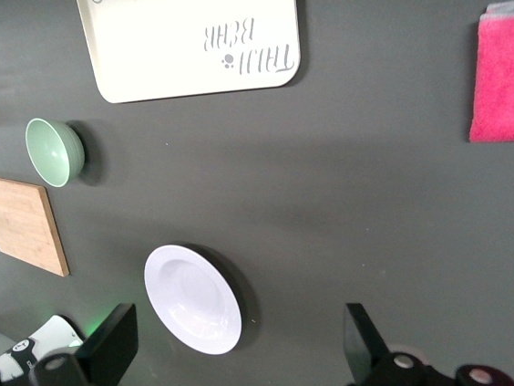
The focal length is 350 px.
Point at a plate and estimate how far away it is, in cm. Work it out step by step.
Location: (192, 299)
Edges: (156, 249), (229, 351)
Size in pixels = sqrt((229 - 156)**2 + (351 - 249)**2) = 125 px
Real size ~ 21.8 cm
Depth = focal length * real size / size in pixels = 350 * 21.8 / 125 = 61.0 cm
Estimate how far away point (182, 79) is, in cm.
52.0
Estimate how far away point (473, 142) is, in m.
0.360
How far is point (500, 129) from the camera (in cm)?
32.8
